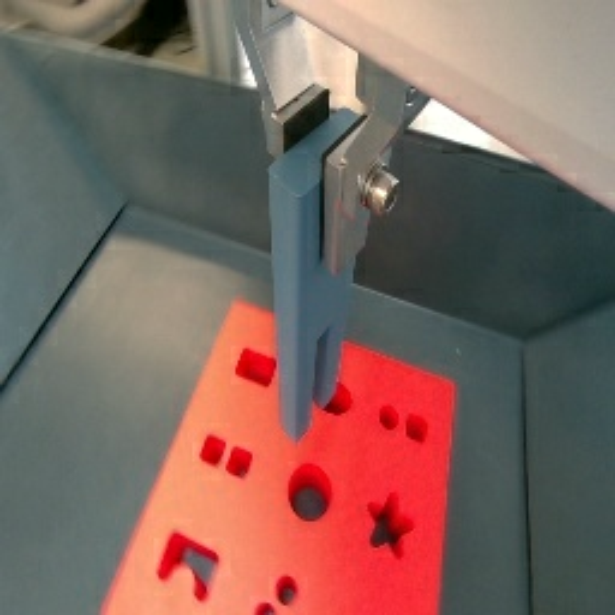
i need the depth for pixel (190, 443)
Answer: 0.321 meters
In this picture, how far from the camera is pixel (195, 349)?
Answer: 0.419 meters
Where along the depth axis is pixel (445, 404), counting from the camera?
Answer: 0.341 meters
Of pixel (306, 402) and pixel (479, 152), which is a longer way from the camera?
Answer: pixel (479, 152)
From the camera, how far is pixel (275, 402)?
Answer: 0.340 meters
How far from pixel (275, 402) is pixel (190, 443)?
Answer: 0.077 meters
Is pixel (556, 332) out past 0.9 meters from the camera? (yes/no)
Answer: no
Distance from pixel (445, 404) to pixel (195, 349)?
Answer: 0.264 meters
